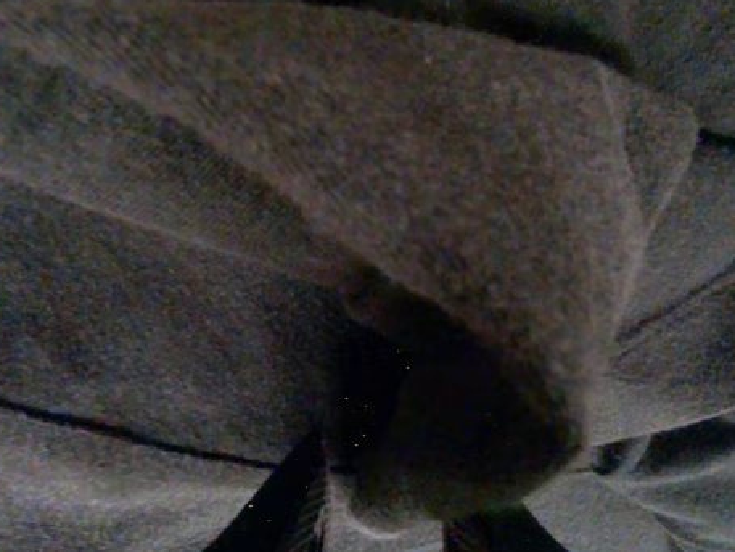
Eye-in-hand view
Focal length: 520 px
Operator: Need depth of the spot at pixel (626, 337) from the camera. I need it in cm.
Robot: The camera sees the spot at pixel (626, 337) at a depth of 9.4 cm.
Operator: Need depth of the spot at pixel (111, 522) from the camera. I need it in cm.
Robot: The camera sees the spot at pixel (111, 522) at a depth of 9.5 cm.
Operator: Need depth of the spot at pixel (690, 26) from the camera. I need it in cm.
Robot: The camera sees the spot at pixel (690, 26) at a depth of 7.6 cm.
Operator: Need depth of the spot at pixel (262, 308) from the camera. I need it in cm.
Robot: The camera sees the spot at pixel (262, 308) at a depth of 9.0 cm.
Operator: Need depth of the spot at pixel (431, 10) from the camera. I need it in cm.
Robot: The camera sees the spot at pixel (431, 10) at a depth of 7.2 cm.
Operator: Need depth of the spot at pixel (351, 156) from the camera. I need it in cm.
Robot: The camera sees the spot at pixel (351, 156) at a depth of 6.2 cm.
